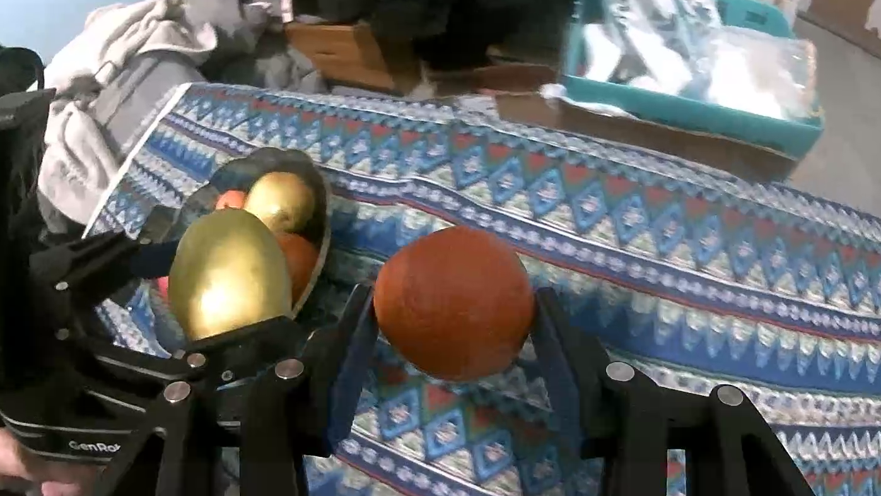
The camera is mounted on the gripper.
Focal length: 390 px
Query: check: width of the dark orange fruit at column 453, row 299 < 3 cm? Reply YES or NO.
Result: NO
